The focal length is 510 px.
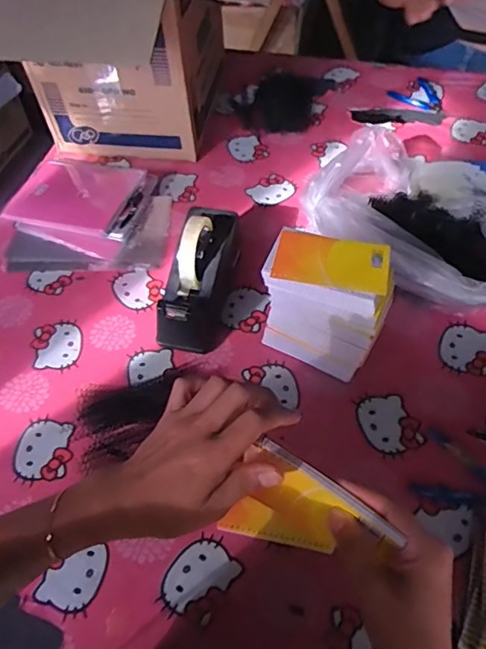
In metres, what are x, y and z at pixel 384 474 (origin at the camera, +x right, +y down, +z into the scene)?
(0.171, 0.182, 0.623)

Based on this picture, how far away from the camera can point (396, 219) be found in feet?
2.712

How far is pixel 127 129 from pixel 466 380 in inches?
28.67

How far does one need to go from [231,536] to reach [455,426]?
1.013 ft

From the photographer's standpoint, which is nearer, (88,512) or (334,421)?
(88,512)

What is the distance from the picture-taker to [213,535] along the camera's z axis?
23.12 inches

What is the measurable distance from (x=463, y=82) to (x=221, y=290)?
771 mm

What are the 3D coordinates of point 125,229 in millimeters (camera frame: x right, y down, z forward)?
(-201, -162, 880)

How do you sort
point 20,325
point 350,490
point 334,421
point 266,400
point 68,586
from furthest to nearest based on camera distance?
point 20,325 > point 334,421 > point 68,586 > point 266,400 > point 350,490

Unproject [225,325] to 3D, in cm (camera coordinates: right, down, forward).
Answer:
(-2.6, 0.2, 76.0)

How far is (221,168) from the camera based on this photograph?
0.985 m

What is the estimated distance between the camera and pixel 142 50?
85.2 cm

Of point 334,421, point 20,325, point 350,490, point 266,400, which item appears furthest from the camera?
point 20,325

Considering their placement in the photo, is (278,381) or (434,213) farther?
(434,213)

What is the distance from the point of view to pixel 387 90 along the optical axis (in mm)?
1104

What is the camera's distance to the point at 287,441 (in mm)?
652

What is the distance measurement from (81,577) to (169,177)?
68.8 centimetres

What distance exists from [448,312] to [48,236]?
66.7 cm

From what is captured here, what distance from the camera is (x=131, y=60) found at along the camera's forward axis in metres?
0.855

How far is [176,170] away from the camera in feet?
3.249

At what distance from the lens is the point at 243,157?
1001 millimetres

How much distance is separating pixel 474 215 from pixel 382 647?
66.5cm

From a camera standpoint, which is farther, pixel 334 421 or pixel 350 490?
pixel 334 421
